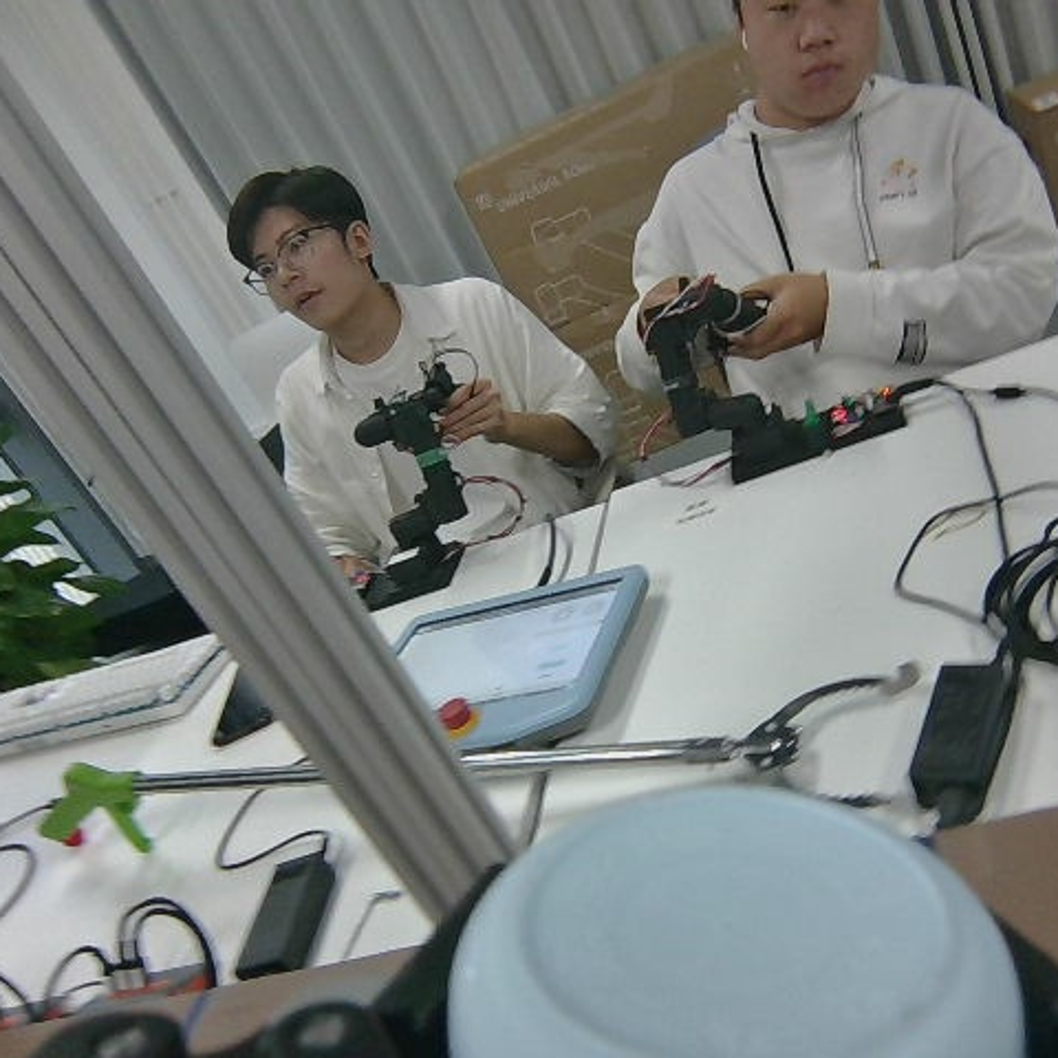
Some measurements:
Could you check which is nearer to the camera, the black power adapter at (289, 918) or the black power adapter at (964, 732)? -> The black power adapter at (964, 732).
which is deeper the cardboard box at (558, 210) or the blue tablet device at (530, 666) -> The cardboard box.
